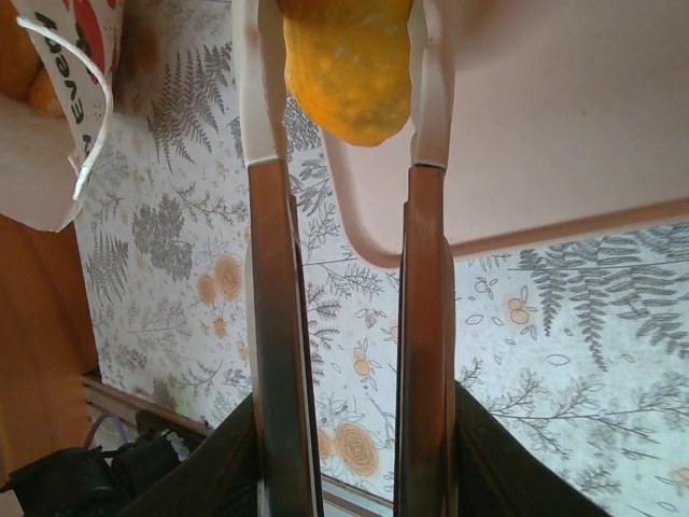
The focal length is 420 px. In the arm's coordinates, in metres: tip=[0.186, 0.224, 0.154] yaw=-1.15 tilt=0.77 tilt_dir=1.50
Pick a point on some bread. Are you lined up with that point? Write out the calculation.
Bread: at (347, 65)
Spot straight below the gripper: (544, 296)
Gap right in the image ≈ -0.031 m
Gap up in the image ≈ 0.088 m
Image right, in the arm's axes = (cos(yaw), sin(yaw)) = (cos(-1.15), sin(-1.15)) = (0.408, -0.913)
Image up, in the arm's axes = (-sin(yaw), cos(yaw)) = (0.913, 0.408)
Move = gap right × image right + gap up × image up = -0.031 × (0.408, -0.913) + 0.088 × (0.913, 0.408) = (0.068, 0.064) m
Target = tip + move = (0.186, 0.224) + (0.068, 0.064) = (0.254, 0.288) m
Length of the move = √(0.068² + 0.064²) = 0.093 m
Lined up (within 0.02 m)? 0.093 ≥ 0.02, so no
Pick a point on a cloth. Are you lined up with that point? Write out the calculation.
Cloth: at (560, 355)
Spot straight below the gripper: (544, 296)
Gap right in the image ≈ 0.009 m
Gap up in the image ≈ -0.029 m
Image right, in the arm's axes = (cos(yaw), sin(yaw)) = (cos(-1.15), sin(-1.15)) = (0.408, -0.913)
Image up, in the arm's axes = (-sin(yaw), cos(yaw)) = (0.913, 0.408)
Move = gap right × image right + gap up × image up = 0.009 × (0.408, -0.913) + (-0.029) × (0.913, 0.408) = (-0.023, -0.020) m
Target = tip + move = (0.186, 0.224) + (-0.023, -0.020) = (0.163, 0.204) m
Length of the move = √((-0.023)² + (-0.020)²) = 0.030 m
Lined up (within 0.02 m)? 0.030 ≥ 0.02, so no
